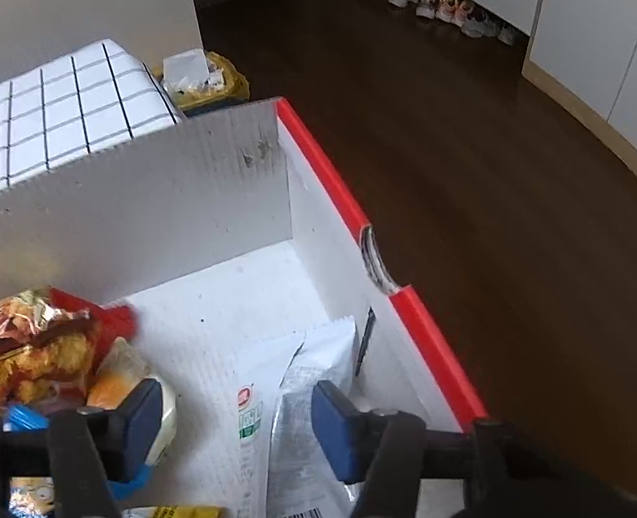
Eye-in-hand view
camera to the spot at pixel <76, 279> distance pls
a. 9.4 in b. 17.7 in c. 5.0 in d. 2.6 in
a.
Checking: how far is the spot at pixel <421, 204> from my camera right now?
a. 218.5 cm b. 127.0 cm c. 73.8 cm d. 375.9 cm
b.
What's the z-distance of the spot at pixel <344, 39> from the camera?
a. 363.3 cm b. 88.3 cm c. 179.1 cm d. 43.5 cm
c.
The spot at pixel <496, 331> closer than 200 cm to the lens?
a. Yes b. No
a.
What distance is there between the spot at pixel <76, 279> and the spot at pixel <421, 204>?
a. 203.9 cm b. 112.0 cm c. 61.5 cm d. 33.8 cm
b.
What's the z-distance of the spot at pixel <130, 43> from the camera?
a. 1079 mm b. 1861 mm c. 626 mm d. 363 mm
a.
